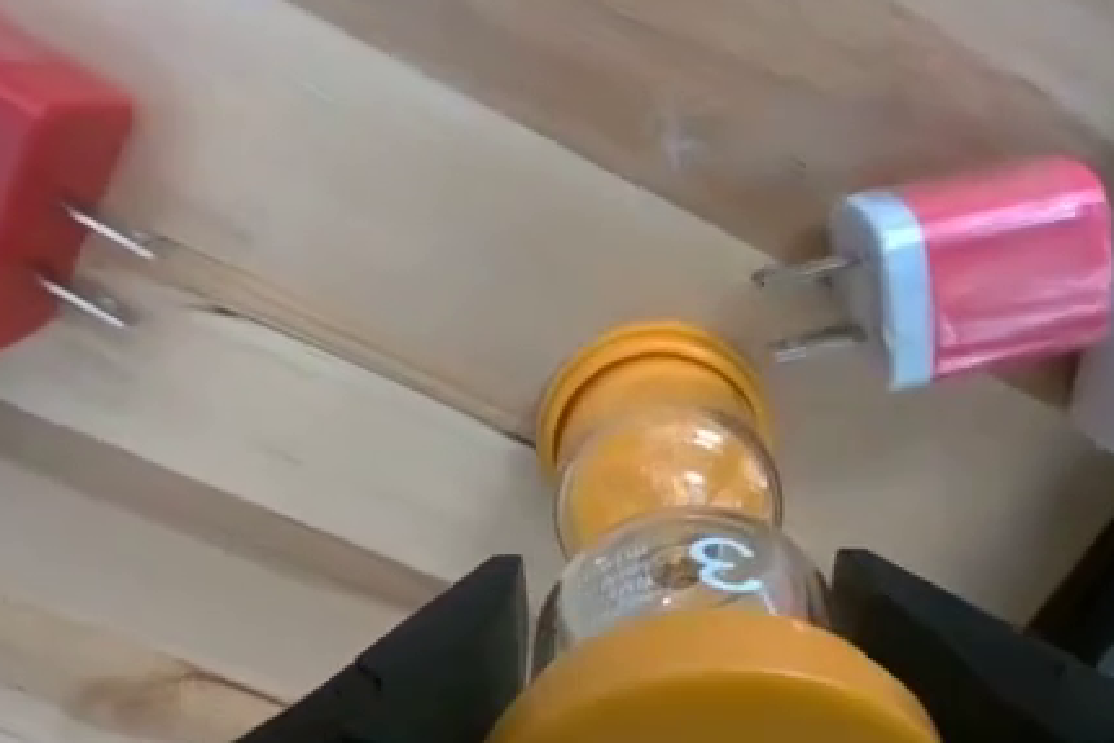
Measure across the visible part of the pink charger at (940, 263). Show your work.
Physical span ≈ 3.0 cm
Edge pixels: (922, 183), (965, 372)
Span in pixels = √((965 − 922)² + (372 − 183)²) = 194 px
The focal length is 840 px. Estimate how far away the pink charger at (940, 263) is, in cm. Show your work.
Depth = focal length × physical span / span in pixels = 840 × 3.0 / 194 = 13.0 cm
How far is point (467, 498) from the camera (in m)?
0.167
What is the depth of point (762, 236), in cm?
14.8
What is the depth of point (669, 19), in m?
0.133
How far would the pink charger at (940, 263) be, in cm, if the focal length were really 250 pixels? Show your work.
Depth = focal length × physical span / span in pixels = 250 × 3.0 / 194 = 3.9 cm
